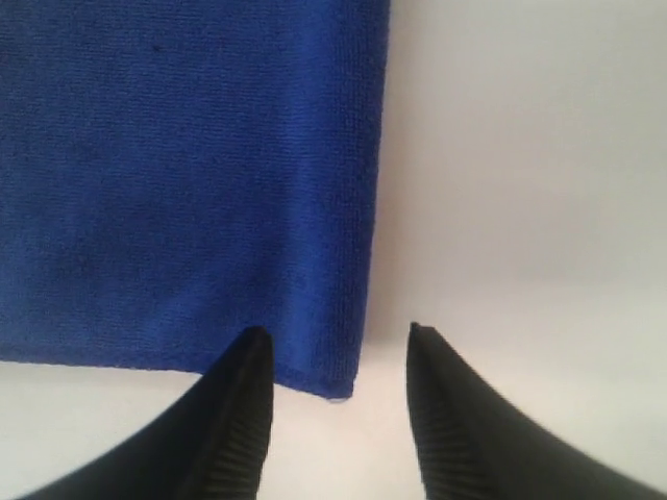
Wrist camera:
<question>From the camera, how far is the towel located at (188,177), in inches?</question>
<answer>5.8in</answer>
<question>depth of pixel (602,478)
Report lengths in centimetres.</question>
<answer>6.3cm</answer>
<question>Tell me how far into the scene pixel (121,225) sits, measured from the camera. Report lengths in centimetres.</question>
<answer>15.0cm</answer>
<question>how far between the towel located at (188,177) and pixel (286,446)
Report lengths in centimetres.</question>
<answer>8.8cm</answer>
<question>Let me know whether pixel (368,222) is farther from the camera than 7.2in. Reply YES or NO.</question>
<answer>NO</answer>
